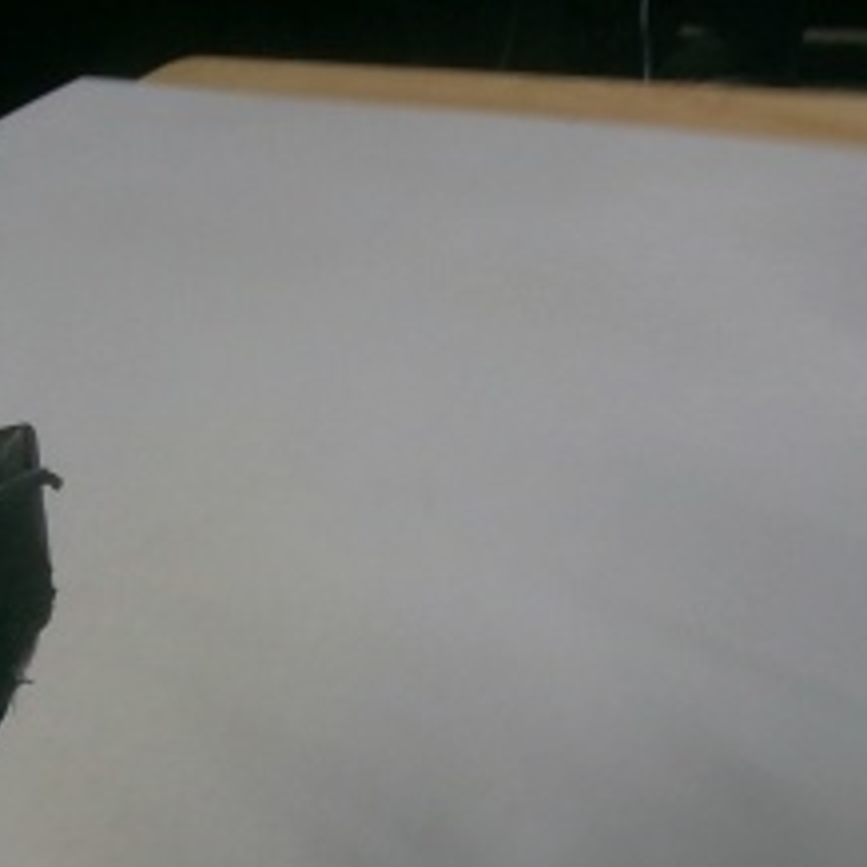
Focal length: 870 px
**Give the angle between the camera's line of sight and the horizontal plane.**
~42°

